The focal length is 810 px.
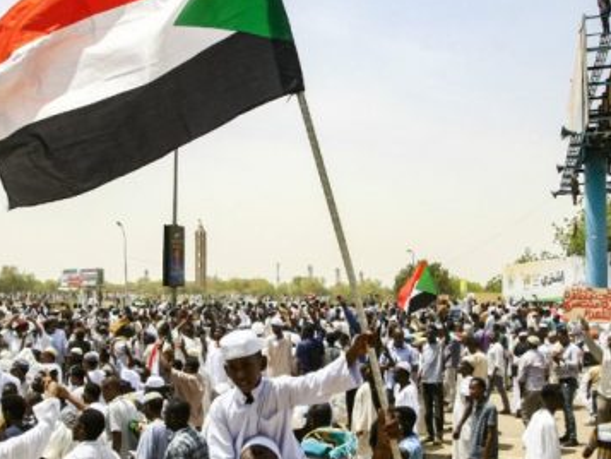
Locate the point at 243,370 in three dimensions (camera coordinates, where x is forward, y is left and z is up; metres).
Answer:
(3.68, 0.28, -0.64)

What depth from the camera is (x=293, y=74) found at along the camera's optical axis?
13.7 feet

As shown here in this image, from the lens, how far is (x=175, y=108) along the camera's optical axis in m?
4.35

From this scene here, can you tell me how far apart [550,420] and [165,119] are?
453 centimetres

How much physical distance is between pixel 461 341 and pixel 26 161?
438 inches

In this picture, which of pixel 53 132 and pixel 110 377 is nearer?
pixel 53 132

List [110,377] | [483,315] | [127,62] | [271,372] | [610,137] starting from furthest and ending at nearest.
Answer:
[610,137], [483,315], [271,372], [110,377], [127,62]

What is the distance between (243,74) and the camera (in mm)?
4289

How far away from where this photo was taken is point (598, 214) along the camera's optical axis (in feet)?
101

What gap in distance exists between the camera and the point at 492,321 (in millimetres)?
21166

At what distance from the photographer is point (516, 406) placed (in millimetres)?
16028

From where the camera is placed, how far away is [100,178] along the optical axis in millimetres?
4372

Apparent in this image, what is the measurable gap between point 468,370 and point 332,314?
18.2m

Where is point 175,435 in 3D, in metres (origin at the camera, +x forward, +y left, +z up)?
(5.63, 0.91, -1.44)

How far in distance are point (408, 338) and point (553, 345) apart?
3.66 metres

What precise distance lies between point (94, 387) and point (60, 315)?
722 inches

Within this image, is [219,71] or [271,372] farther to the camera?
[271,372]

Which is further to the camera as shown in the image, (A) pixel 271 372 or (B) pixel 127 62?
(A) pixel 271 372

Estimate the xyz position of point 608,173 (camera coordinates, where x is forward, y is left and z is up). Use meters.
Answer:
(31.51, -11.44, 2.10)

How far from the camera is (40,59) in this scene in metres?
4.30

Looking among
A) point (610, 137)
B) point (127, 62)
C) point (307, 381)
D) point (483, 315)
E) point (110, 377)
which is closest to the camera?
point (307, 381)

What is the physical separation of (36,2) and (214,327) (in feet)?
50.3

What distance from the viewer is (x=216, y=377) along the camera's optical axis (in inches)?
498
